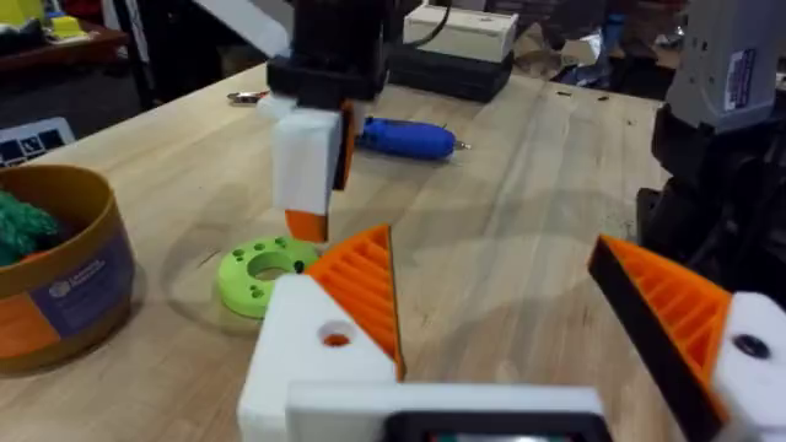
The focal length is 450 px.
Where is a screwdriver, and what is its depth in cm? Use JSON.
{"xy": [412, 139], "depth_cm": 58.3}
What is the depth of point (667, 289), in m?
0.168
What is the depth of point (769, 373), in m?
0.134
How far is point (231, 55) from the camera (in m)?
2.354
